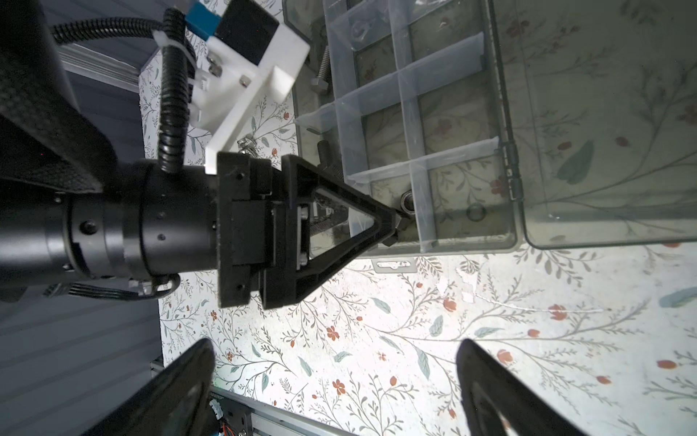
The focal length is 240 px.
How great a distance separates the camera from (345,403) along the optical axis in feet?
1.021

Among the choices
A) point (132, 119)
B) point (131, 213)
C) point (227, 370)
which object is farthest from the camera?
point (132, 119)

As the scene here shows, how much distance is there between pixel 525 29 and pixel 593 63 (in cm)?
5.7

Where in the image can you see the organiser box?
(468, 242)

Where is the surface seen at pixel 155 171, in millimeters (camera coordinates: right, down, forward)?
(-92, -19, 124)

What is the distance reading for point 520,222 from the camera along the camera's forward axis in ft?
0.575

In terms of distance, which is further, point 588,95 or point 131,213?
point 588,95

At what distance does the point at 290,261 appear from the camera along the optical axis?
11.3cm

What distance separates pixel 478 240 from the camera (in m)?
0.227

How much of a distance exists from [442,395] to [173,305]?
57.3 centimetres

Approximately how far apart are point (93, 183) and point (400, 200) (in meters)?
0.224

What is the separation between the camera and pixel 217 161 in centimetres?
10.3

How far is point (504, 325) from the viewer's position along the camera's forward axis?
218 mm

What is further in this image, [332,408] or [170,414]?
[332,408]

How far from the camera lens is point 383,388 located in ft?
0.928

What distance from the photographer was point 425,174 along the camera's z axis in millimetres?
242

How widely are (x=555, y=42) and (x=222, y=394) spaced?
0.649 m

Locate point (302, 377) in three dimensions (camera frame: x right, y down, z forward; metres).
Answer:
(-0.048, 0.221, 0.350)
